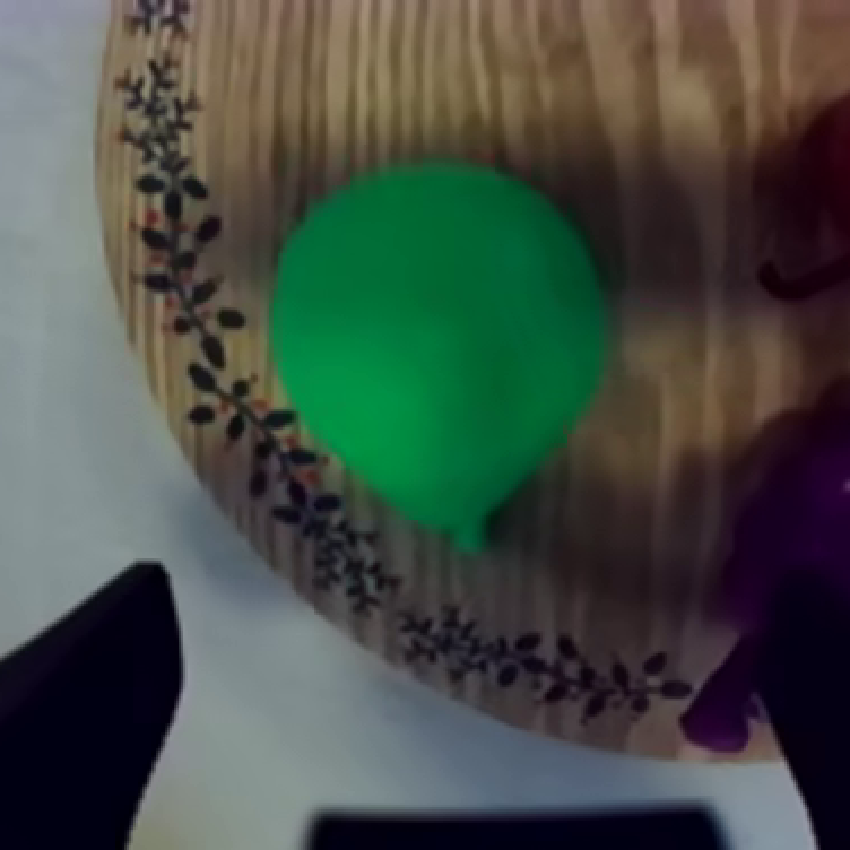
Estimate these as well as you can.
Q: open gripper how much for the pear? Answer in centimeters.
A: 7.0 cm.
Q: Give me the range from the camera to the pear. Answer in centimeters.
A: 16.3 cm.
